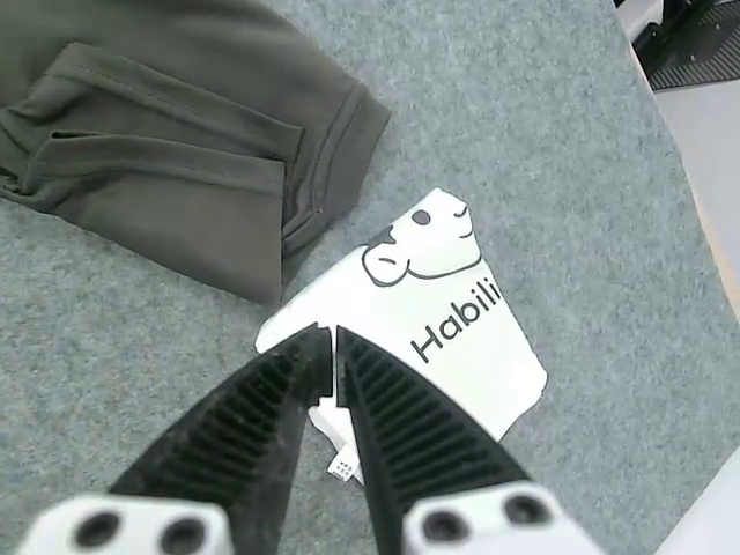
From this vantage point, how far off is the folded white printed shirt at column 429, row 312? The depth is 316 millimetres.
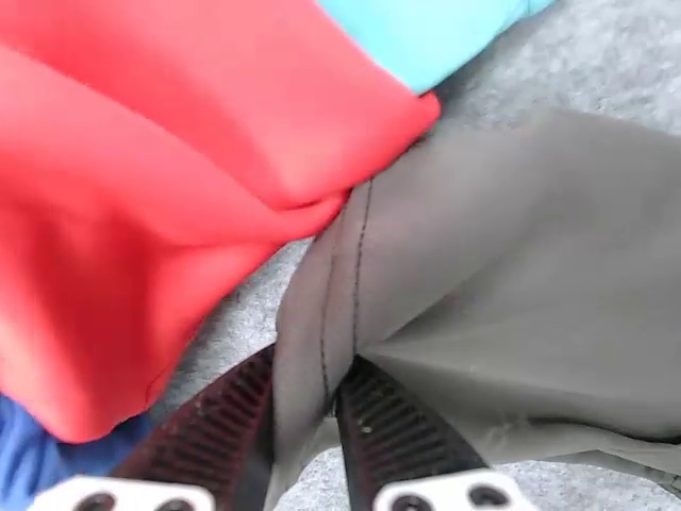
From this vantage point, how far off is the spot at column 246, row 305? The depth is 186 millimetres.
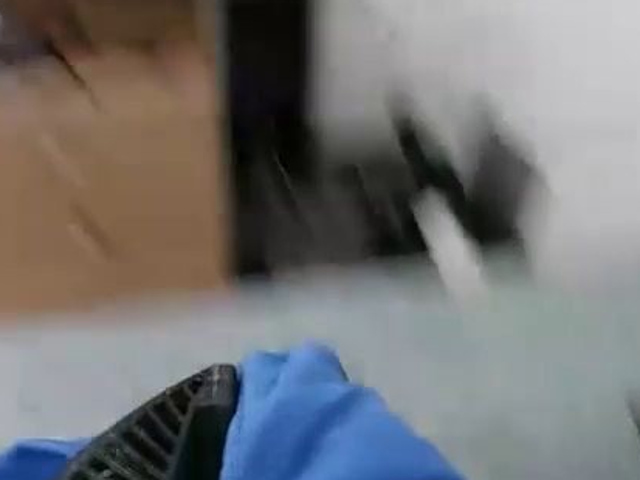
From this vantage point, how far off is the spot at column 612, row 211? The depth is 1089 millimetres.
